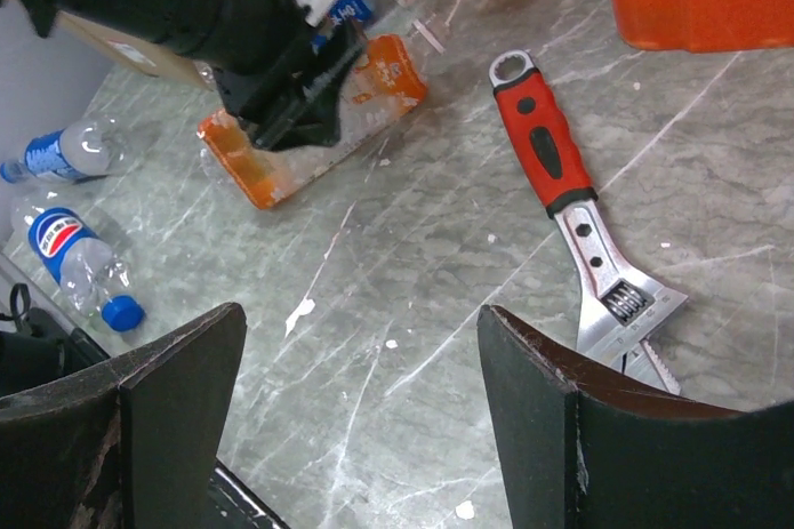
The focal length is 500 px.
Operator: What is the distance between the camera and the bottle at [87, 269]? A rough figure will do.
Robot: 464 millimetres
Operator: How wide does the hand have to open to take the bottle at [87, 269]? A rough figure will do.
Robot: 59 millimetres
